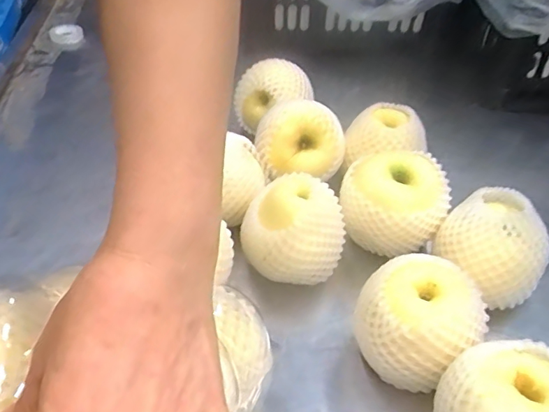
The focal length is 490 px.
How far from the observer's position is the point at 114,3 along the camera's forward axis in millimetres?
235

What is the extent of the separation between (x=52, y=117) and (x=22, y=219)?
0.20 metres

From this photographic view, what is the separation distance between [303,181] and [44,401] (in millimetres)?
302

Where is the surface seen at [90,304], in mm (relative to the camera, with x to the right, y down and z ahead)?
(-71, 38, 190)

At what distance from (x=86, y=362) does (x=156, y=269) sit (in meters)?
0.04

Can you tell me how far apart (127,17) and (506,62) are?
2.045ft

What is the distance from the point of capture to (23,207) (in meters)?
0.54

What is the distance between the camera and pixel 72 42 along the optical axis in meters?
0.87

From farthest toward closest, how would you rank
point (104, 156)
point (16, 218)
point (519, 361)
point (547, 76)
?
1. point (547, 76)
2. point (104, 156)
3. point (16, 218)
4. point (519, 361)

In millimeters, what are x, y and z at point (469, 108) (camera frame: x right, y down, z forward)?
(282, -141, 716)

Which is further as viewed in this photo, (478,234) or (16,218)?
(16,218)

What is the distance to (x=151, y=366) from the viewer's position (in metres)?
0.19

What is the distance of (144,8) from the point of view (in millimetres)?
214

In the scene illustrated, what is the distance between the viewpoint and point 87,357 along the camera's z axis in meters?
0.18

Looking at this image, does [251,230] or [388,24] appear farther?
[388,24]

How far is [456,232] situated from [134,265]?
12.67 inches

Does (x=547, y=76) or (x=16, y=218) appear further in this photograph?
(x=547, y=76)

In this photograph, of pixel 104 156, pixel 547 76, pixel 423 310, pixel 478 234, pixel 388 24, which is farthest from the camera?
pixel 388 24

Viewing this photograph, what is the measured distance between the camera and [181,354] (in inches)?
7.95

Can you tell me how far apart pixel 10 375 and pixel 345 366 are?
256mm

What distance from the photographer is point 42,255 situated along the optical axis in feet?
1.59

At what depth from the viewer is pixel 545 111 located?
0.69 metres

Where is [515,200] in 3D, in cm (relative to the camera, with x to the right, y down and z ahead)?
(20.4, -0.4, 41.8)
